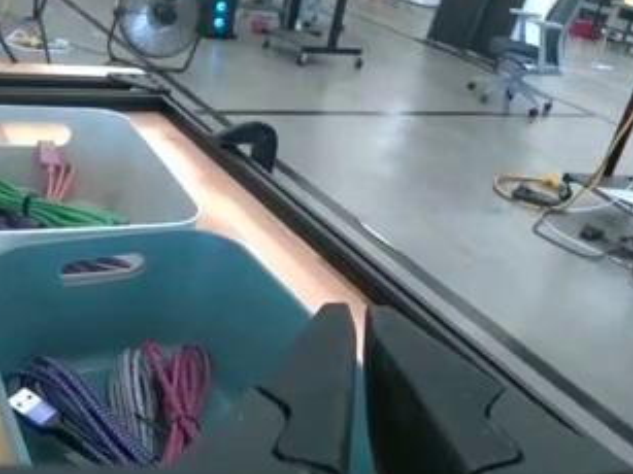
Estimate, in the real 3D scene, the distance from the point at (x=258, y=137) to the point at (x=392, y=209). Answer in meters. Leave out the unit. 1.727
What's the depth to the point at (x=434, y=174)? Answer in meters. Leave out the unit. 2.811
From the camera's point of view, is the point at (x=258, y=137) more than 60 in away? no
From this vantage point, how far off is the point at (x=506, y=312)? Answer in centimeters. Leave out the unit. 193.9
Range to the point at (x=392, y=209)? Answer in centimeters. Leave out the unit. 242.1
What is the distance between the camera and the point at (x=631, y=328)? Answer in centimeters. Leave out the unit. 199.9
